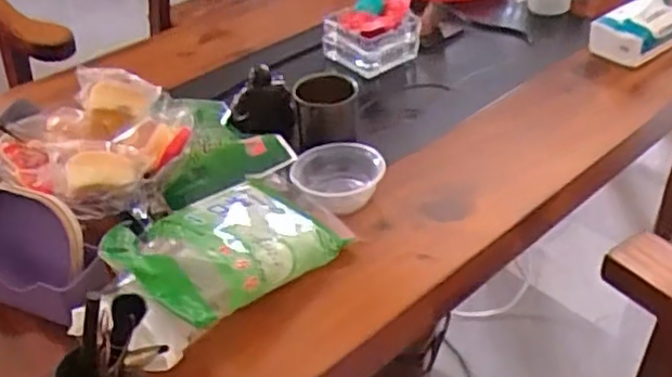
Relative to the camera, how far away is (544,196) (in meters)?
0.855

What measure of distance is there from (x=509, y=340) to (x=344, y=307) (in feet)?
3.156

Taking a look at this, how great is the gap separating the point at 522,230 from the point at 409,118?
0.863 ft

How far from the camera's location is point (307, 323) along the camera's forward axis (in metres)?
0.726

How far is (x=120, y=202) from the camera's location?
2.483 feet

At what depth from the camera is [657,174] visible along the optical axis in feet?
7.071

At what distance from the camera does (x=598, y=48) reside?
1.142m

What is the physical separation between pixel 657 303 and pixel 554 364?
71.5 centimetres

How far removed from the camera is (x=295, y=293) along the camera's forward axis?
29.99 inches

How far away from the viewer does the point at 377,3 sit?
1193 millimetres

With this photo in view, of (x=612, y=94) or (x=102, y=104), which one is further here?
(x=612, y=94)

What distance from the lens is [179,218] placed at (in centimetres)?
73.9

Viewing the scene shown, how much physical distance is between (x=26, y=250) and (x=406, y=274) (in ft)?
1.306

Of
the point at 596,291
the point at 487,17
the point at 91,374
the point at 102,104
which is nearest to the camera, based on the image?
the point at 91,374

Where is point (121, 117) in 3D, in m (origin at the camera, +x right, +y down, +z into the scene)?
(-0.260, -0.086, 0.840)

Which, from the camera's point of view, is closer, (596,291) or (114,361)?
(114,361)

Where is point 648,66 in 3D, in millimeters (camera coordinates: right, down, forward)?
(513, -200, 1136)

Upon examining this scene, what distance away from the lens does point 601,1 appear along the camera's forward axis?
1.354m

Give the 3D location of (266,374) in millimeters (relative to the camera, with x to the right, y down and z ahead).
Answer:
(-71, 189, 702)

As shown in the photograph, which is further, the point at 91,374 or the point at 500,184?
the point at 500,184

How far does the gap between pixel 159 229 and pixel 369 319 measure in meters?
0.244

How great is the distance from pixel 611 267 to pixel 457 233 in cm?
21.1

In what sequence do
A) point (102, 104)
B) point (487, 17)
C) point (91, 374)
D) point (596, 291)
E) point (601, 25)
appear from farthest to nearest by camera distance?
1. point (596, 291)
2. point (487, 17)
3. point (601, 25)
4. point (102, 104)
5. point (91, 374)
